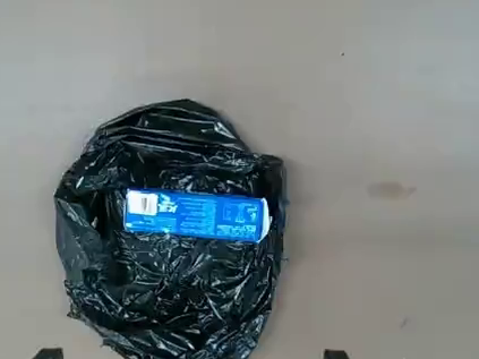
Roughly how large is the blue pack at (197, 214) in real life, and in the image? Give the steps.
Physical size ≈ 18.5 cm
Opposite edges: (125, 209), (270, 220)
Size in the image = sqrt((270 - 125)^2 + (220 - 209)^2) = 145 px
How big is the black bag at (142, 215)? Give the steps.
Physical size ≈ 32.8 cm
Opposite edges: (73, 164), (270, 311)
Size in the image = sqrt((270 - 73)^2 + (311 - 164)^2) = 246 px
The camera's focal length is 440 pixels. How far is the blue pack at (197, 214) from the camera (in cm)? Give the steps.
Distance from the camera = focal length * physical size / size in the image = 440 * 18.5 / 145 = 56.1 cm
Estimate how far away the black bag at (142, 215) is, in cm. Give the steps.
Distance from the camera = focal length * physical size / size in the image = 440 * 32.8 / 246 = 58.7 cm
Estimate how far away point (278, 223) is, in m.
0.574
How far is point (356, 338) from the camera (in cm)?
65.8
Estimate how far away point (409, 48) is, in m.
0.573
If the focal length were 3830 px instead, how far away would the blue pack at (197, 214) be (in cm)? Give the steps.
Distance from the camera = focal length * physical size / size in the image = 3830 * 18.5 / 145 = 488.7 cm
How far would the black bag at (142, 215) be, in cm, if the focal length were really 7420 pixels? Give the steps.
Distance from the camera = focal length * physical size / size in the image = 7420 * 32.8 / 246 = 989.3 cm
